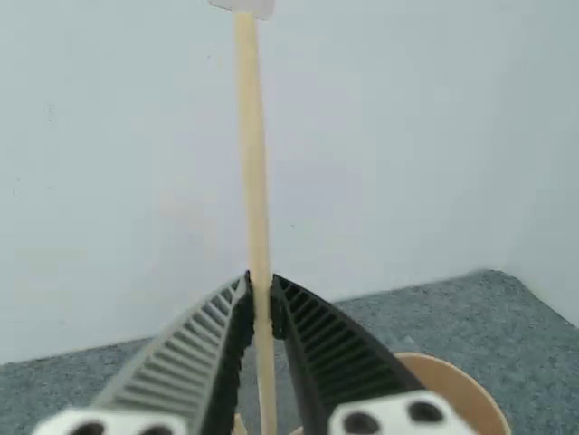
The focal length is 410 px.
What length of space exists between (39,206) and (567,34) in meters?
0.616

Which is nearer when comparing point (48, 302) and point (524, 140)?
point (48, 302)

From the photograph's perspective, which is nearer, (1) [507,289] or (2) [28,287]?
(2) [28,287]

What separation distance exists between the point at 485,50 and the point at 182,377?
19.72 inches

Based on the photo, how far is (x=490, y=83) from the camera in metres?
0.491

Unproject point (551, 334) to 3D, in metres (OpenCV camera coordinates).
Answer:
(0.382, 0.168, 0.593)

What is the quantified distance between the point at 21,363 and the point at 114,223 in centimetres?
17.7

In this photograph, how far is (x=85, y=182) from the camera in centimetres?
34.8

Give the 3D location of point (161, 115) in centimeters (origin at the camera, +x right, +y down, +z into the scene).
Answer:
(-10.7, -8.7, 34.7)

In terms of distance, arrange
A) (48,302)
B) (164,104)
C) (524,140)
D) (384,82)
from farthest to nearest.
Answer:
1. (524,140)
2. (384,82)
3. (48,302)
4. (164,104)

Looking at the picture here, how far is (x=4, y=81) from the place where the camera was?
289mm

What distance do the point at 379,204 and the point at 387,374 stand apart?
1.450 ft

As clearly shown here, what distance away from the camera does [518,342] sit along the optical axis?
0.567 meters

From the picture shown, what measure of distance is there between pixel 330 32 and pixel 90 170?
245mm

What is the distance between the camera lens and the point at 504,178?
1.947 feet

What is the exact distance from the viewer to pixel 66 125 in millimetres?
321

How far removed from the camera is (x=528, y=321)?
2.009 feet

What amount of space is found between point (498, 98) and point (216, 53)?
1.185 feet

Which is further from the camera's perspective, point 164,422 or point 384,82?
point 384,82

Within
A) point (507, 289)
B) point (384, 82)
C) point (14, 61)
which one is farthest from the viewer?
point (507, 289)

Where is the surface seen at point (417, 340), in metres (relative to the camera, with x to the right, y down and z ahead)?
(0.169, 0.159, 0.536)

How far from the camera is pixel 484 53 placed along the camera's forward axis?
463 millimetres

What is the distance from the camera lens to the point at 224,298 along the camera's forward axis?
11.2 centimetres
